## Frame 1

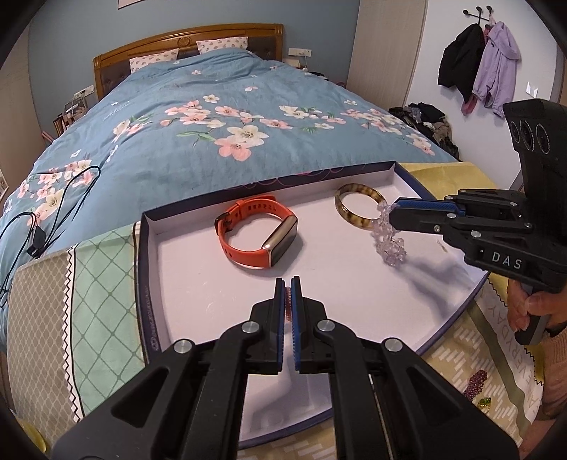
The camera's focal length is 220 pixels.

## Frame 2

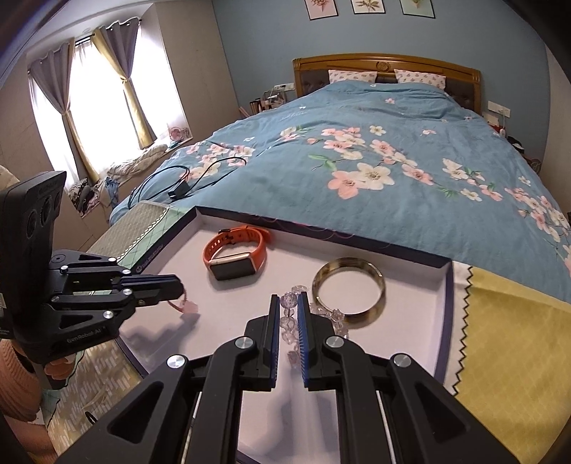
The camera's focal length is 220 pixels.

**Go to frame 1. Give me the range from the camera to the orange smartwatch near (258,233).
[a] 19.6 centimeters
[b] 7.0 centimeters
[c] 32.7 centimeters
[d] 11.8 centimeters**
[a] 19.6 centimeters

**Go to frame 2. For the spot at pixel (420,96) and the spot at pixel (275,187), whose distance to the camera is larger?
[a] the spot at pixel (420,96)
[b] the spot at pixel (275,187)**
[a] the spot at pixel (420,96)

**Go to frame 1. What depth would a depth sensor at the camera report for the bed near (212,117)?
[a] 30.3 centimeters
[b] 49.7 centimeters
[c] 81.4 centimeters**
[b] 49.7 centimeters

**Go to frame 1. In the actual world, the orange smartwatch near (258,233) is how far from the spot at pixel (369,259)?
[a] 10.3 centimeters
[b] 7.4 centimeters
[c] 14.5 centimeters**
[a] 10.3 centimeters

